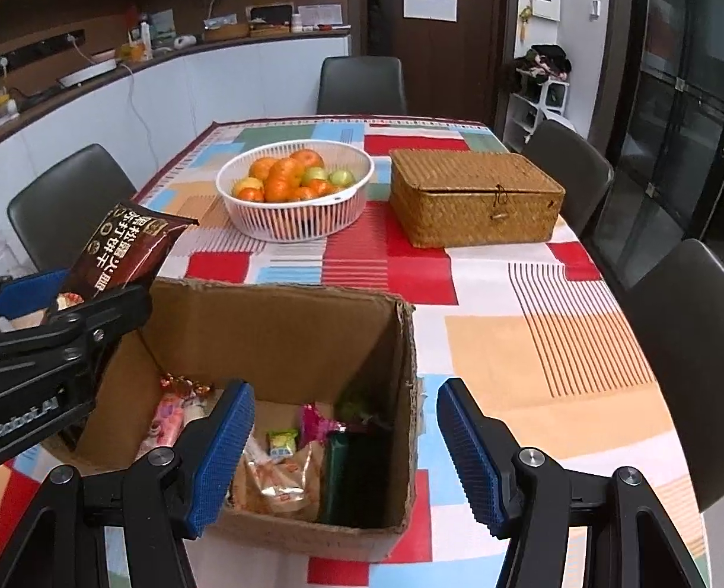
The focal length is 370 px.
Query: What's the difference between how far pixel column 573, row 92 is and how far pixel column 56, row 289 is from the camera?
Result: about 143.1 cm
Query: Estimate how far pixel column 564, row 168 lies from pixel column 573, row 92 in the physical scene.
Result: about 144.3 cm
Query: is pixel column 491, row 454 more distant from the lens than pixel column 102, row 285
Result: nope
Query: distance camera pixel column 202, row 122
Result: about 176.8 cm
